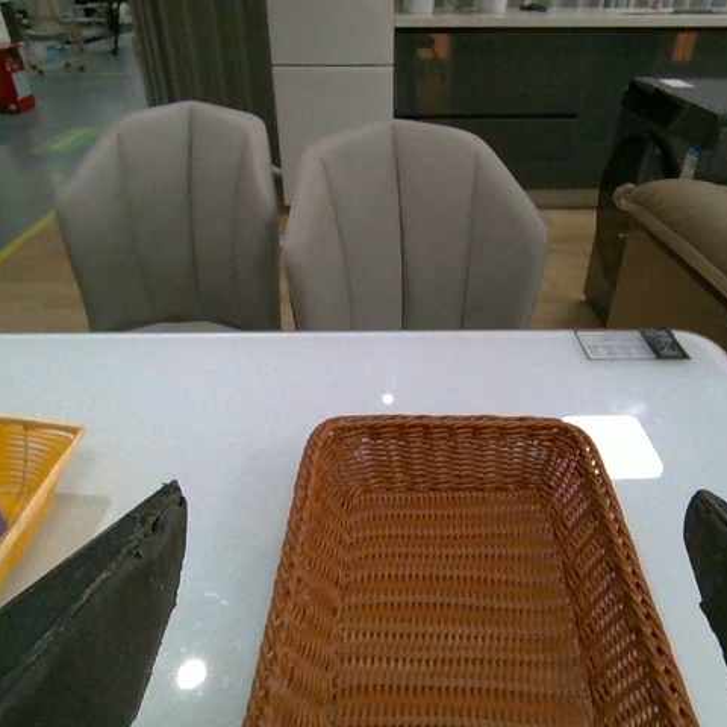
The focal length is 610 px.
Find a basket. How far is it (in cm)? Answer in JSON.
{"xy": [462, 583], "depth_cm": 47.6}
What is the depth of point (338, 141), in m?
0.98
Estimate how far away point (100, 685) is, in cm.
7.5
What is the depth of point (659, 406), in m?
0.71
